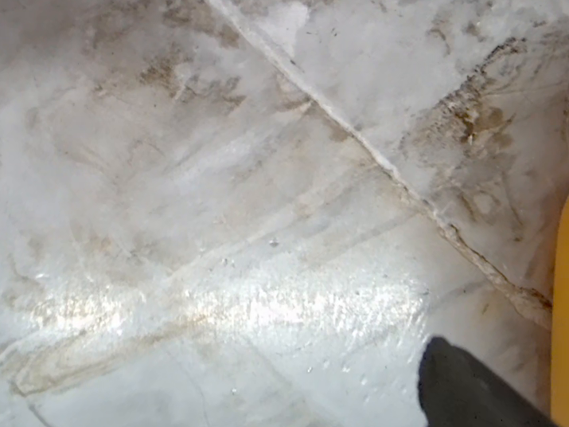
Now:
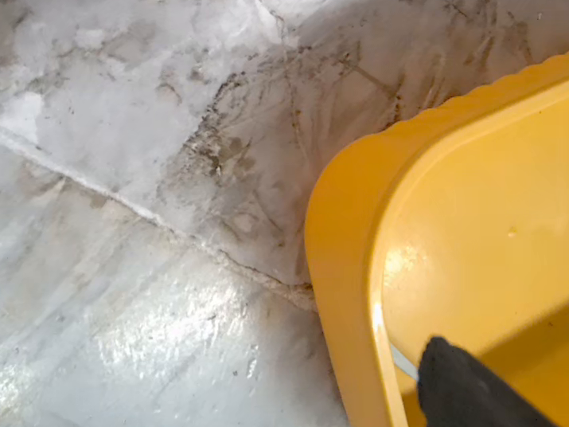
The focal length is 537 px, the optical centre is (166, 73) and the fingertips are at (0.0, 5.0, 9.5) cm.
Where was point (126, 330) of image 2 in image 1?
[335, 276]
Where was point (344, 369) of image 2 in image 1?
[568, 399]
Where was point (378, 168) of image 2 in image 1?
out of view
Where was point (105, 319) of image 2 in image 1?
[317, 258]
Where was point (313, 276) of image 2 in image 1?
[546, 284]
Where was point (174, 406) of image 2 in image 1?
[363, 371]
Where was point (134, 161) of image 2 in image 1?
[385, 103]
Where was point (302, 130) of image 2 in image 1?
out of view
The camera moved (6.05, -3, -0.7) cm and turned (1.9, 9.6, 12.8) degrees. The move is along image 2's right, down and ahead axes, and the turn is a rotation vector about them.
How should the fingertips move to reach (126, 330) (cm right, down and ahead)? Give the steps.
In image 1: (335, 276)
Lens distortion: small
With the camera's turn undone = (335, 276) rotated by (-1.9, -9.6, -12.8) degrees = (283, 256)
Shift in x = 283 - 126 = 157 px
Pixels from centre = 283 - 166 = 117 px
Depth = (focal length × move right - pixels from centre × move ahead) / shift = (537 × 6.05 - 117 × (-0.7)) / 157 = (3248.85 - (-81.9)) / 157 = 3330.75 / 157 = 21.2 cm
Right of the camera ≈ -1.6 cm
Down from the camera ≈ 9.5 cm
From the fingertips = (right, down, depth) - fingertips = (-1.6, 9.5, 21.2) - (0.0, 5.0, 9.5) = (-1.6, 4.5, 11.7) cm
Between the fingers? no
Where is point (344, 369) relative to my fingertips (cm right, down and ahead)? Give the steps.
In image 1: (568, 399)
Lens distortion: small
With the camera's turn undone = (568, 399) rotated by (-1.9, -9.6, -12.8) degrees = (503, 307)
Shift in x = 503 - 344 = 159 px
Pixels from centre = 503 - 166 = 337 px
Depth = (focal length × move right - pixels from centre × move ahead) / shift = (537 × 6.05 - 337 × (-0.7)) / 159 = (3248.85 - (-235.9)) / 159 = 3484.75 / 159 = 21.9 cm
Right of the camera ≈ 7.3 cm
Down from the camera ≈ 11.3 cm
From the fingertips = (right, down, depth) - fingertips = (7.3, 11.3, 21.9) - (0.0, 5.0, 9.5) = (7.3, 6.3, 12.4) cm
Between the fingers? no
